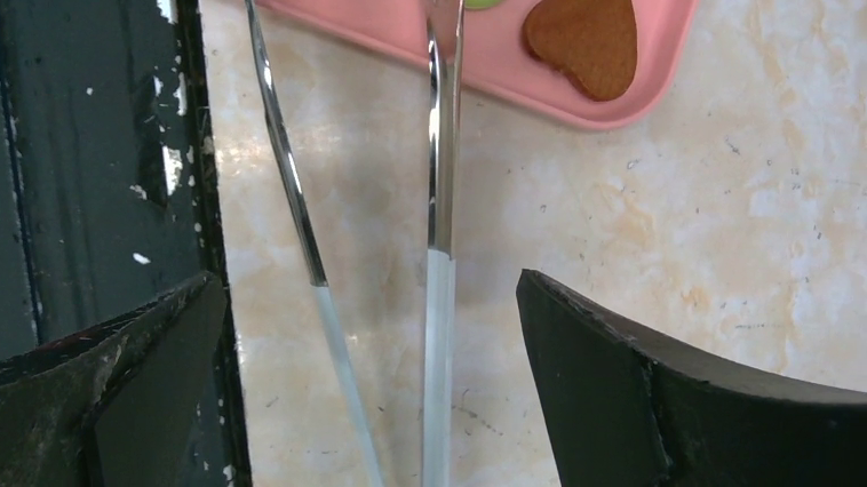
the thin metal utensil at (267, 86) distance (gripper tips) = 9 centimeters
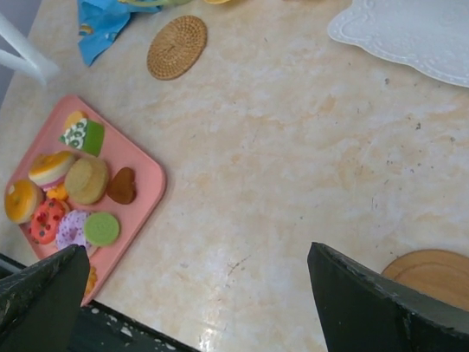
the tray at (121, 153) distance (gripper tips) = 40 centimeters
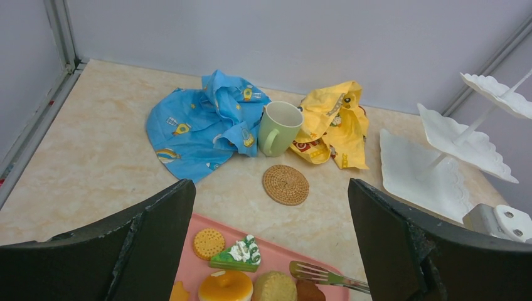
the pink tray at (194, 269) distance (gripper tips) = 30 centimeters
